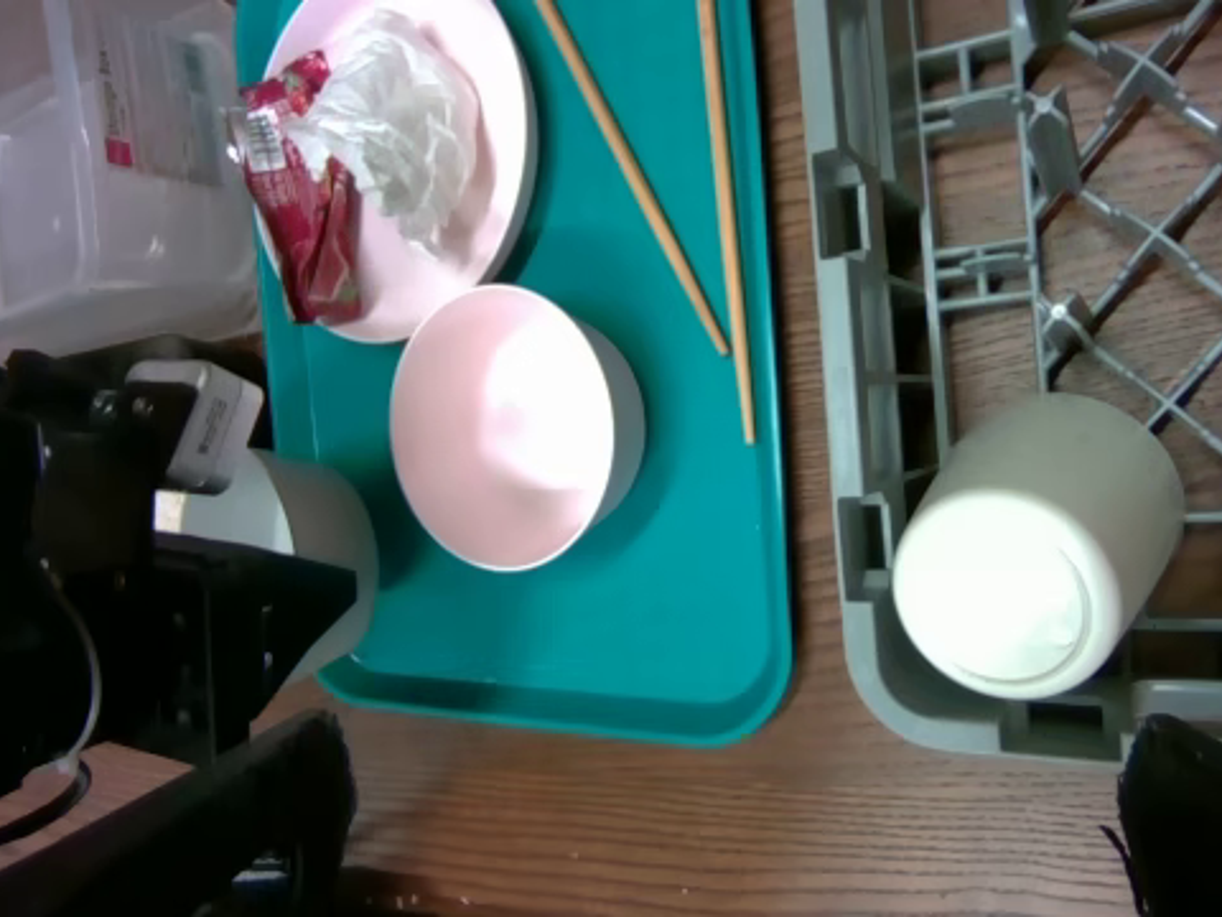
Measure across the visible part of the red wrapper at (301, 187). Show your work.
Physical size ≈ 13.1 cm
Endpoints: (275, 77), (334, 322)
Size in the image = √((334 − 275)² + (322 − 77)²) = 252 px
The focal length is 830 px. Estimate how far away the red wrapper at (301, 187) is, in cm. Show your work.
Depth = focal length × physical size ÷ size in the image = 830 × 13.1 ÷ 252 = 43.1 cm
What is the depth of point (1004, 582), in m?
0.200
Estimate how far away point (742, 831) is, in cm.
36.8
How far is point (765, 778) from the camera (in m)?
0.361
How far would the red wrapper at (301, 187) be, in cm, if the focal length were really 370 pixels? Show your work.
Depth = focal length × physical size ÷ size in the image = 370 × 13.1 ÷ 252 = 19.2 cm
